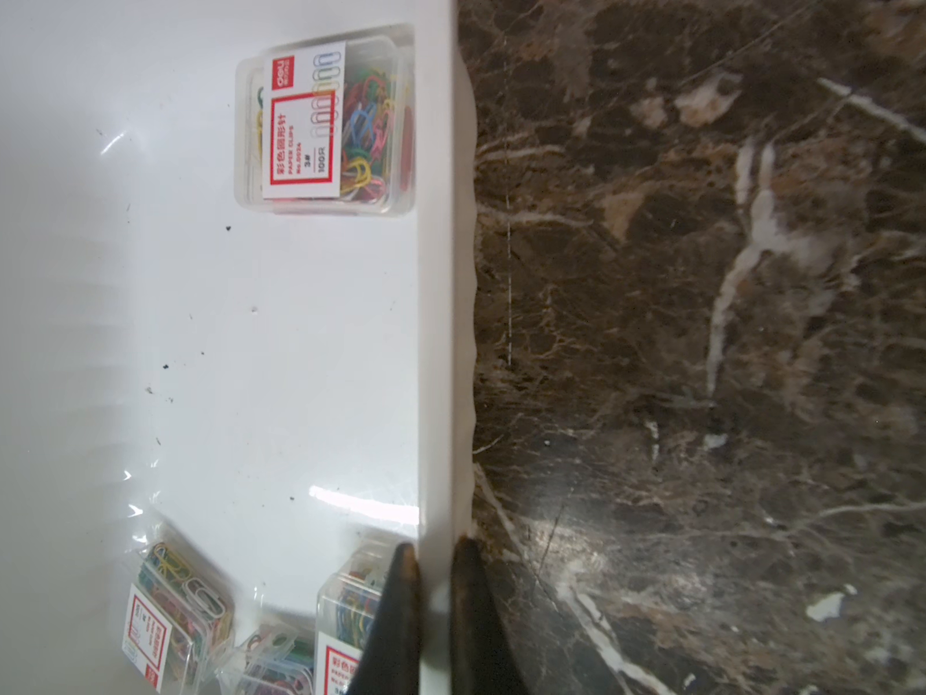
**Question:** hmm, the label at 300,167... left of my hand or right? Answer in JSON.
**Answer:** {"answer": "left"}

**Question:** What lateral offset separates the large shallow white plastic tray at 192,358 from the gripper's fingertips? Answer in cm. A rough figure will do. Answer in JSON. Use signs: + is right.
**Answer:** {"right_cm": -12}

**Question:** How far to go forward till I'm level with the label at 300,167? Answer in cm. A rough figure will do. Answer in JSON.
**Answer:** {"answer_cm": 9}

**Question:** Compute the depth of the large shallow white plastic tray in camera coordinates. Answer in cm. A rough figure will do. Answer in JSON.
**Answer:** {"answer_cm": 19}

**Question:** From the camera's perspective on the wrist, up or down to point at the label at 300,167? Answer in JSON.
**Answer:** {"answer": "up"}

